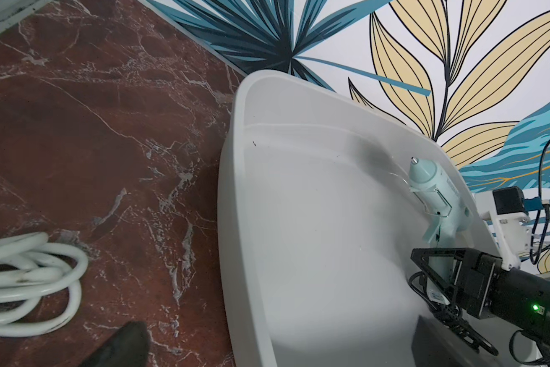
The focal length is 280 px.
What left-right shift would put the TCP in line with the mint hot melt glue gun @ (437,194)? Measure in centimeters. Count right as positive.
22.1
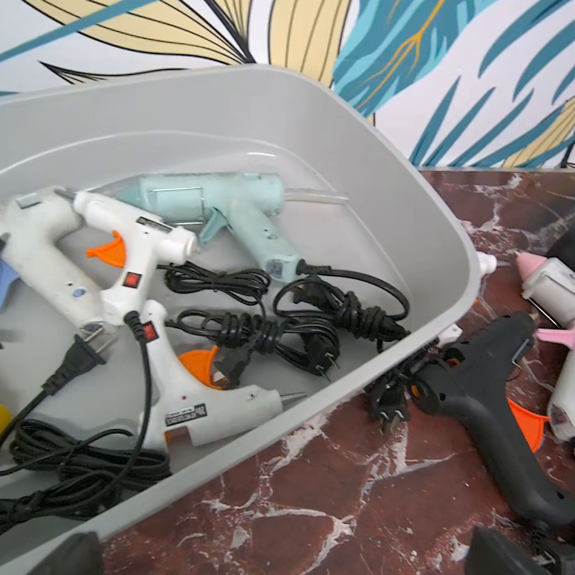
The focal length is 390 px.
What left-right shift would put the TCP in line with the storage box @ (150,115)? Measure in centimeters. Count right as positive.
-13.0
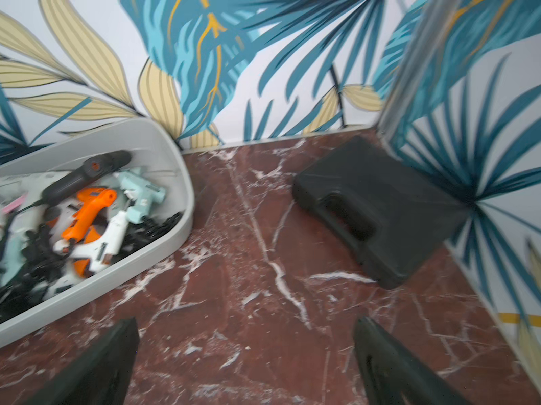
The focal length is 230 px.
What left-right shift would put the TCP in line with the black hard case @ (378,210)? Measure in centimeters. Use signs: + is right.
22.2
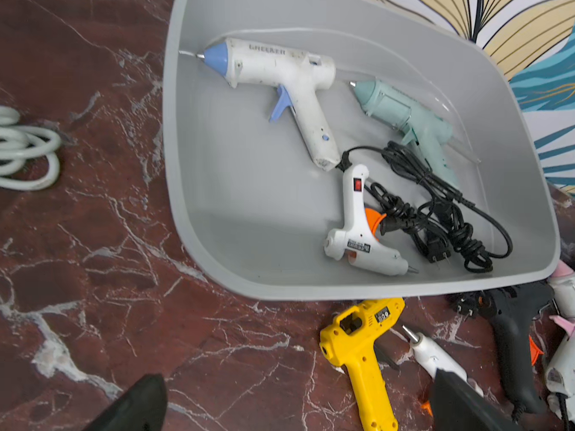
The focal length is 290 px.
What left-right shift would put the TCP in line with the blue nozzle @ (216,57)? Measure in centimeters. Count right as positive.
-8.9
